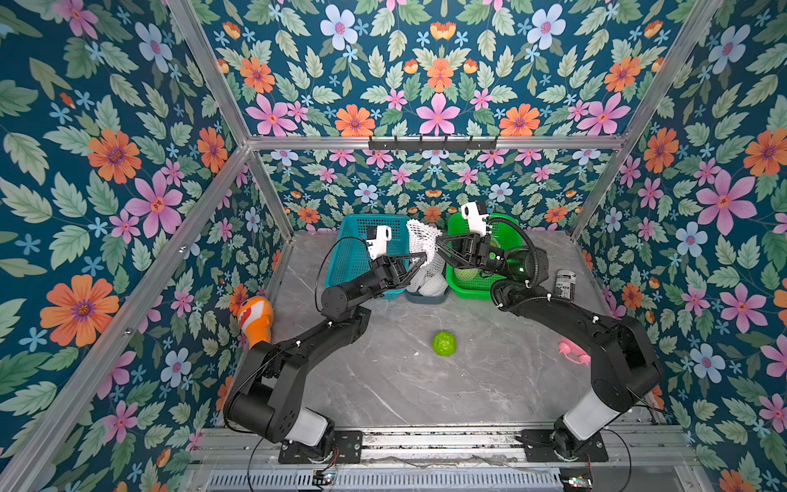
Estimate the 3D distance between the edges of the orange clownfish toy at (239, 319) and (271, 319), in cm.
10.3
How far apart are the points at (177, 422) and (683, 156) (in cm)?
140.6
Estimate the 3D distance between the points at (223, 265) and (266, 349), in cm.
54.3
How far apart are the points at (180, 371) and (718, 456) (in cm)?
127.8
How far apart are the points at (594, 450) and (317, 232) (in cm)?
116.0
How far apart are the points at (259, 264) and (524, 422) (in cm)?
98.9
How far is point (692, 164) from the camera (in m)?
0.742
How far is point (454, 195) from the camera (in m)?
1.136
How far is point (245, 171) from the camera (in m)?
0.988
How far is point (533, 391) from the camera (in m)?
0.841
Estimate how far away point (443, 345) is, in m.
0.865
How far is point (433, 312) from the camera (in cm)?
99.8
